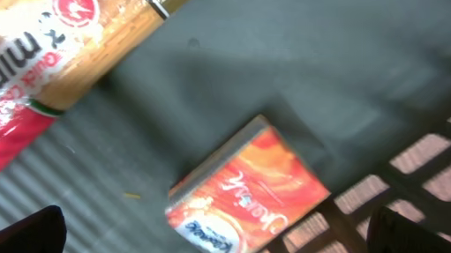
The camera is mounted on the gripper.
Would a ruler show the orange-edged box as wider than 150 millimetres? (Y/N) Answer: N
How far away does the orange-edged box sit from the point where this was shot (millimetres)? Answer: 149
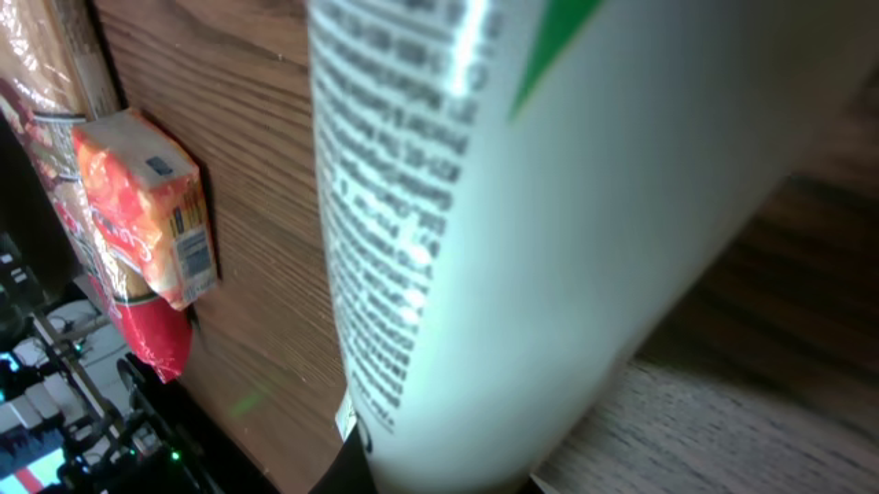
How far away does the small orange packet sit from the point where this was shot (millimetres)? Answer: 162
